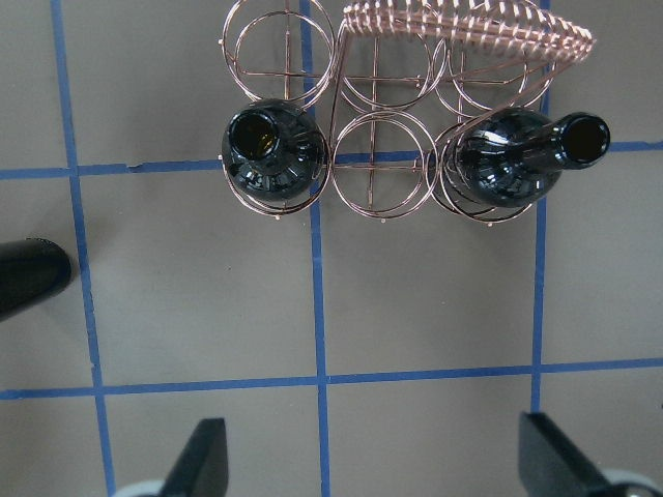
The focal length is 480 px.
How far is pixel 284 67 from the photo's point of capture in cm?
47.6

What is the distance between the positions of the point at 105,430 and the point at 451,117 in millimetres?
506

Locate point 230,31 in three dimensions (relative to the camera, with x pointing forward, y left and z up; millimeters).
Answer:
(470, 105, 211)

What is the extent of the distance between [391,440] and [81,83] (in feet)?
1.640

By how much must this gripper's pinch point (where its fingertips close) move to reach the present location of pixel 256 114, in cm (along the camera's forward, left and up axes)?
(7.5, 5.1, 12.4)

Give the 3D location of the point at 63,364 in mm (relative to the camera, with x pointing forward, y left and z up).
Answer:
(520, 298, -130)

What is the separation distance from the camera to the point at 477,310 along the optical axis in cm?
51.9

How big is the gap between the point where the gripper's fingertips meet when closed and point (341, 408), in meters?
0.394

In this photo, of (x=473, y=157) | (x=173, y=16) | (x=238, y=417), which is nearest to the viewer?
(x=473, y=157)

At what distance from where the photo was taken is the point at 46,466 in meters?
0.538

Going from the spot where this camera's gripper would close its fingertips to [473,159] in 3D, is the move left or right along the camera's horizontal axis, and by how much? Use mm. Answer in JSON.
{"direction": "right", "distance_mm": 86}

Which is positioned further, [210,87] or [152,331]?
[152,331]

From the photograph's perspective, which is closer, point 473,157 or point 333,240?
point 473,157

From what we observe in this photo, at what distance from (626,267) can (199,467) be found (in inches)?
20.82

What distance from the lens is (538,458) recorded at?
13.1 centimetres

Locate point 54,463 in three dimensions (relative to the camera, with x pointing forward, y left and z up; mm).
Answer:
(538, 320, -247)

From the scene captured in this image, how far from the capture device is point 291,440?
53.9cm

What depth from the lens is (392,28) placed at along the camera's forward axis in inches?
6.75

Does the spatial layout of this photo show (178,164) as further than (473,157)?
Yes

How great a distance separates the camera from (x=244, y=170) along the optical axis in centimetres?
31.9

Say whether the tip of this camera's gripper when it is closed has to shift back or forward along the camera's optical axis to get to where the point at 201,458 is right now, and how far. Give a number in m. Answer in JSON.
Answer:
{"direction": "back", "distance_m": 0.040}

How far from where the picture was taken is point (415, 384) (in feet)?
1.743

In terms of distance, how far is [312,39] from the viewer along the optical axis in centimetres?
47.3

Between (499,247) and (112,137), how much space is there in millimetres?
416

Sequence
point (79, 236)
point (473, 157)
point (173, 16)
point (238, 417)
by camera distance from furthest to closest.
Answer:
point (238, 417) > point (79, 236) > point (173, 16) > point (473, 157)

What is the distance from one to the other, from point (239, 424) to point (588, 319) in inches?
15.85

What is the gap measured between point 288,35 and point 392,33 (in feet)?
1.089
